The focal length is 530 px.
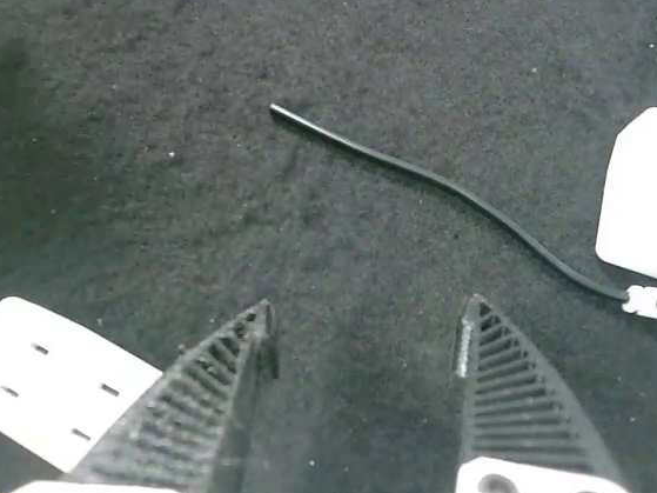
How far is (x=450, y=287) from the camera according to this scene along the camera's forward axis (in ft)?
0.529

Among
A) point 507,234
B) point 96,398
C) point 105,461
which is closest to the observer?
point 105,461

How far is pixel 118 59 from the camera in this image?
18.6cm

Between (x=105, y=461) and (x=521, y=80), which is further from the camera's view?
(x=521, y=80)

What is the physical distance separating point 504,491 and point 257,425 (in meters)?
0.083

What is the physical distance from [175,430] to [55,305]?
0.287 feet

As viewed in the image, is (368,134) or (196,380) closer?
(196,380)

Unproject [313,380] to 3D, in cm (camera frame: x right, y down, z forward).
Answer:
(-0.4, 3.8, 15.1)

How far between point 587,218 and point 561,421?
97 mm

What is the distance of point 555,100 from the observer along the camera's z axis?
18.5 centimetres

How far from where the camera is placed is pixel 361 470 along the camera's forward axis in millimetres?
143

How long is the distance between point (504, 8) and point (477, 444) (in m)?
0.167

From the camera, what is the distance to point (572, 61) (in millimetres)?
191

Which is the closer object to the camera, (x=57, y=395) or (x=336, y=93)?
(x=57, y=395)

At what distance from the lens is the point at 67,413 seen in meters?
0.141

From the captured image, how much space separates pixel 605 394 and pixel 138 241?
0.144 meters

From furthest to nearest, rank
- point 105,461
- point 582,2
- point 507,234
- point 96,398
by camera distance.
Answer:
point 582,2
point 507,234
point 96,398
point 105,461

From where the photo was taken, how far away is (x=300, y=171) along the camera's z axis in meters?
0.173

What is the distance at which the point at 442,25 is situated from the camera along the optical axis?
0.195 m

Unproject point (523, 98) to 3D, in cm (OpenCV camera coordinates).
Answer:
(6.7, -5.1, 18.5)

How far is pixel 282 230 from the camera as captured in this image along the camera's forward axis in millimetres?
166

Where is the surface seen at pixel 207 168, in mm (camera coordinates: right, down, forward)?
(-39, -25, 173)
